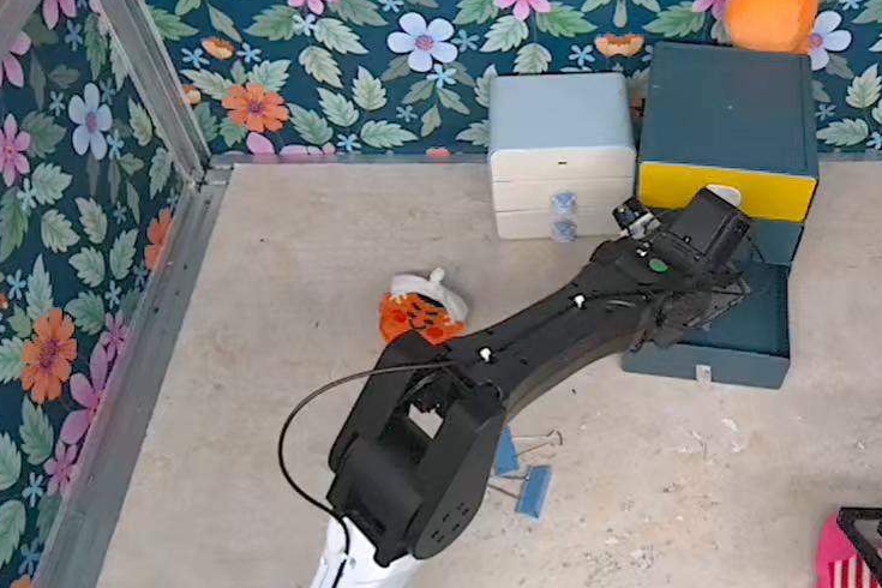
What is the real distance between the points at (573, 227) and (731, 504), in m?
0.385
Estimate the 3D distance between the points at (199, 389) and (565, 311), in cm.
56.2
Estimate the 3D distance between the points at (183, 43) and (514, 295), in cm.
52.8
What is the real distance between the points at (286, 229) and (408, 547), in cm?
68.2
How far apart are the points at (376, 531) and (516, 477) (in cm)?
35.4
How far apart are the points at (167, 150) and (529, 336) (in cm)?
82.4
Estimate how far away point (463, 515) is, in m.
0.590
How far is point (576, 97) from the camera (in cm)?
108.0
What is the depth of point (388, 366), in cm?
57.5
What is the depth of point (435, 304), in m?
1.014
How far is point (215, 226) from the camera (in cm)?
115.9
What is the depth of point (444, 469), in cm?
54.8
